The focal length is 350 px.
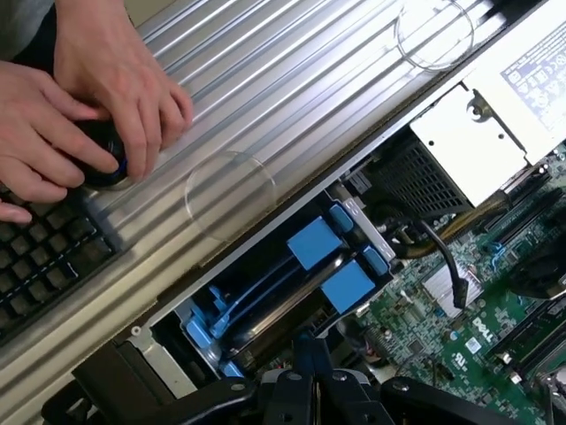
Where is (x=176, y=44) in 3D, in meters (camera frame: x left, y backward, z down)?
(0.116, -0.378, -0.188)

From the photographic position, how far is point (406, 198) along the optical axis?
0.894ft

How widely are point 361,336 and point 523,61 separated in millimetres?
257

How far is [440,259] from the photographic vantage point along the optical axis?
0.35 m

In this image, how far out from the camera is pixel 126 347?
18.1 cm

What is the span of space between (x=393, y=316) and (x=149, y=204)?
0.27 m

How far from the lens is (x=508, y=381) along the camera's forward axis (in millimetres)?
345

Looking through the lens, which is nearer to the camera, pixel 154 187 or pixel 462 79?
pixel 462 79

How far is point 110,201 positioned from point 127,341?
220mm

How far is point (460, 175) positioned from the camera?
0.20 m

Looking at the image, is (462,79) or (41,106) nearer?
(462,79)

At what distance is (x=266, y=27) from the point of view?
386 millimetres

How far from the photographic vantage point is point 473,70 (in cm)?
20.6

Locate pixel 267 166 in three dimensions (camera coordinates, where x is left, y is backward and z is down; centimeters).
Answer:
(1.6, -37.4, -5.4)

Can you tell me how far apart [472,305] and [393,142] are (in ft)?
0.72

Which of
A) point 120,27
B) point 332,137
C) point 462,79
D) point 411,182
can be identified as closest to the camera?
point 462,79

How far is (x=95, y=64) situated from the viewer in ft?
0.90

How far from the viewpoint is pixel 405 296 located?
13.52 inches

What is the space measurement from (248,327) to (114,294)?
0.680ft

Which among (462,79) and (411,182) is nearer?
(462,79)

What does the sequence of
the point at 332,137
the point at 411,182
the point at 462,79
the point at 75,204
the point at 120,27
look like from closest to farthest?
the point at 462,79
the point at 411,182
the point at 120,27
the point at 75,204
the point at 332,137

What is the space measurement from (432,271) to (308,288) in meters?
0.19

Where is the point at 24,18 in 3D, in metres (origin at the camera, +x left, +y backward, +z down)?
(0.264, -0.353, -0.203)
